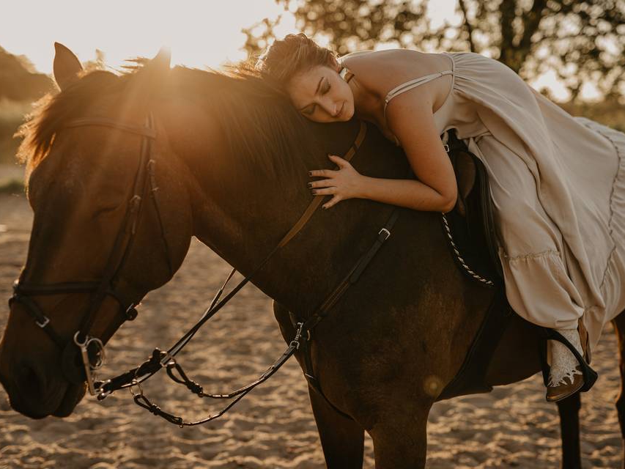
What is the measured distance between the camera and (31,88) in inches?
828

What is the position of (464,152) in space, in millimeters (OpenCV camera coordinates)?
(638, -347, 2254)

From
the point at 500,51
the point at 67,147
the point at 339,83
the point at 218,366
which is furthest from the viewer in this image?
the point at 500,51

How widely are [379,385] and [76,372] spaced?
1030 millimetres

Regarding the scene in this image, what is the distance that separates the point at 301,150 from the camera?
205cm

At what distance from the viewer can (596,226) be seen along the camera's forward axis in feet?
8.51

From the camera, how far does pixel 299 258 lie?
2.06 metres

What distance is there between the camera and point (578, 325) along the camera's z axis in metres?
2.38

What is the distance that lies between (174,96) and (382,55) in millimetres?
866

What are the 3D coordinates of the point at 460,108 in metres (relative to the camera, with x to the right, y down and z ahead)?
(0.65, -0.56, 2.36)

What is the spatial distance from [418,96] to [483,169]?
452mm

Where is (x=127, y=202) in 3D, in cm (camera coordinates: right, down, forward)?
(-58, -10, 172)

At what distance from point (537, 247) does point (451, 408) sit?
3.24m

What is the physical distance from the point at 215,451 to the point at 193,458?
0.19 meters

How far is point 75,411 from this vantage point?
16.0ft

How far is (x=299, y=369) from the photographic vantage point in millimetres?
6052

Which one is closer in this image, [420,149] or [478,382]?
[420,149]

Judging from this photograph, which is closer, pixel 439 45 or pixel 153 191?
pixel 153 191

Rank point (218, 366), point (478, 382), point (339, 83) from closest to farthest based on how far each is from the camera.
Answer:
point (339, 83), point (478, 382), point (218, 366)

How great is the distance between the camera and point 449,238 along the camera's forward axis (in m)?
2.11

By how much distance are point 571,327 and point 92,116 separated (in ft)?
6.64

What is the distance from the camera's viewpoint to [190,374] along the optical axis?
5828 mm
